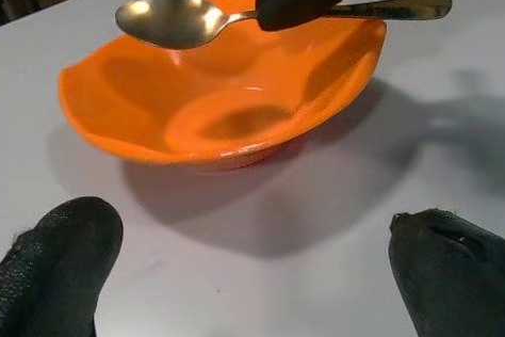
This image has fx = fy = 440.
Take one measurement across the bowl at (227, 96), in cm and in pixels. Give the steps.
True size ≈ 16.5 cm
Edge pixels: (65, 115), (367, 80)
Size in pixels = sqrt((367 - 65)^2 + (115 - 80)^2) = 304 px
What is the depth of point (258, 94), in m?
0.32
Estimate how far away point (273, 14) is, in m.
0.23
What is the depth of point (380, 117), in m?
0.28
